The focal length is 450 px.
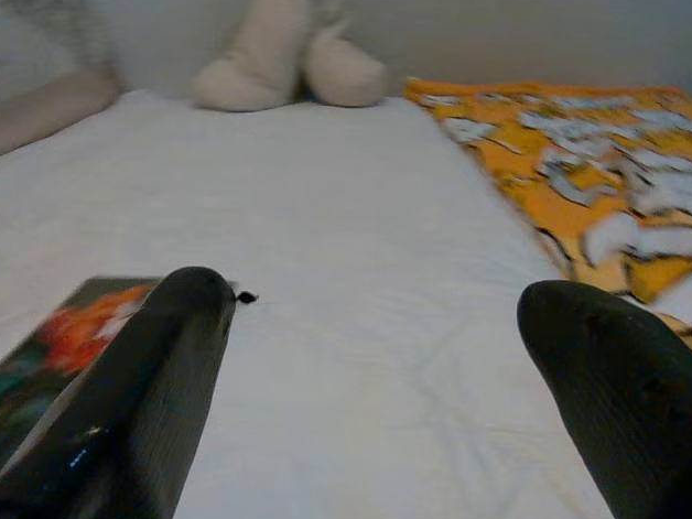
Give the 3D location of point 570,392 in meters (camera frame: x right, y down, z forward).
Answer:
(0.042, 0.025, 0.085)

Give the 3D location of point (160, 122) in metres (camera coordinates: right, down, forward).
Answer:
(-0.407, -0.299, 0.971)

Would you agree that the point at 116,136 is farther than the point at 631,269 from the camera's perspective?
Yes

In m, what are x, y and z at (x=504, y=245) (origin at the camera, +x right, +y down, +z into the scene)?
(0.182, -0.016, 0.514)

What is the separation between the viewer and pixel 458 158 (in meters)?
0.78

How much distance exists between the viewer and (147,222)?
55.6 cm

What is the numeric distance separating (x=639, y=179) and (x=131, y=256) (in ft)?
2.25

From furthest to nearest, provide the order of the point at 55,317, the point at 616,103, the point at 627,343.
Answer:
the point at 616,103 → the point at 55,317 → the point at 627,343

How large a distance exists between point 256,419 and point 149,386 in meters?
0.26

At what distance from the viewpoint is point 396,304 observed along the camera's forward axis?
41.3 cm

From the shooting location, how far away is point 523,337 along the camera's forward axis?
10.3 cm

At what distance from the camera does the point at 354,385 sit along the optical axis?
0.33 m

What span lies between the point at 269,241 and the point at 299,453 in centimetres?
28.1

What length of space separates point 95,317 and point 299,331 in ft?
0.57

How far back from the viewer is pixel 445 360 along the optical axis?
349mm

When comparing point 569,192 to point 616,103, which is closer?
point 569,192

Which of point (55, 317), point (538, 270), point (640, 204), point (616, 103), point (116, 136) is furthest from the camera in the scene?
point (616, 103)

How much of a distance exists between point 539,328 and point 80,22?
1.37m

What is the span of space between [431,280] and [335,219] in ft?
0.56

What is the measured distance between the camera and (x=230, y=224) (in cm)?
55.3

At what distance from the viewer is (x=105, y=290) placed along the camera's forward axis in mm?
414

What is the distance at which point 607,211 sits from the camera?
0.55 metres

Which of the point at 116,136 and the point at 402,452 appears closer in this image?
the point at 402,452
